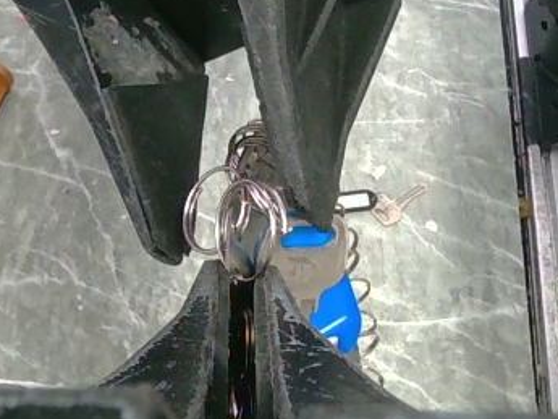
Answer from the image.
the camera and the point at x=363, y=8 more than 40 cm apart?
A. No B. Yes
A. No
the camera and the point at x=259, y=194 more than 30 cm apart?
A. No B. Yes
A. No
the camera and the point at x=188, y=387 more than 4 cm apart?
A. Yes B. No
A. Yes
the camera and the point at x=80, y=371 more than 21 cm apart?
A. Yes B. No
A. Yes
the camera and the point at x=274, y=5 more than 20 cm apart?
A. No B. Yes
A. No
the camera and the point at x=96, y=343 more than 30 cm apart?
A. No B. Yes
B. Yes
